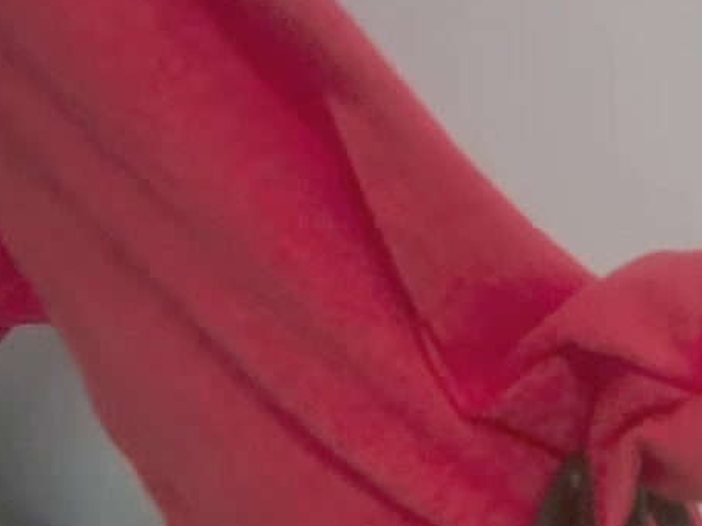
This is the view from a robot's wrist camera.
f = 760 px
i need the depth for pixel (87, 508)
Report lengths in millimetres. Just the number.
470
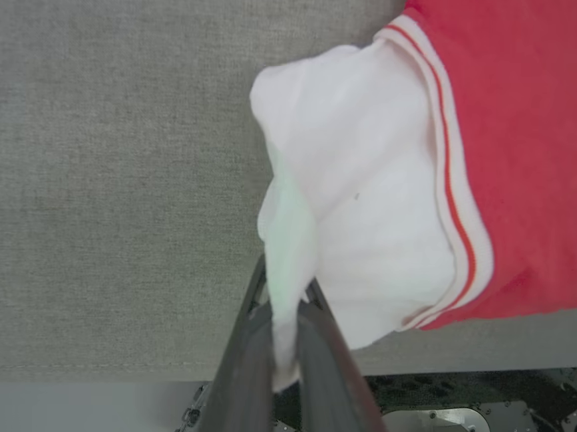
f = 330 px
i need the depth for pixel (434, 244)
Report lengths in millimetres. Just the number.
135
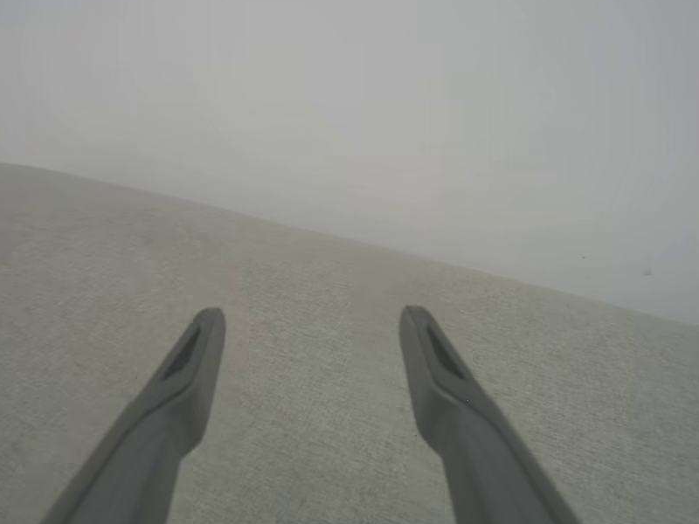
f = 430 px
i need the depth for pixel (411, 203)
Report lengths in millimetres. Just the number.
535
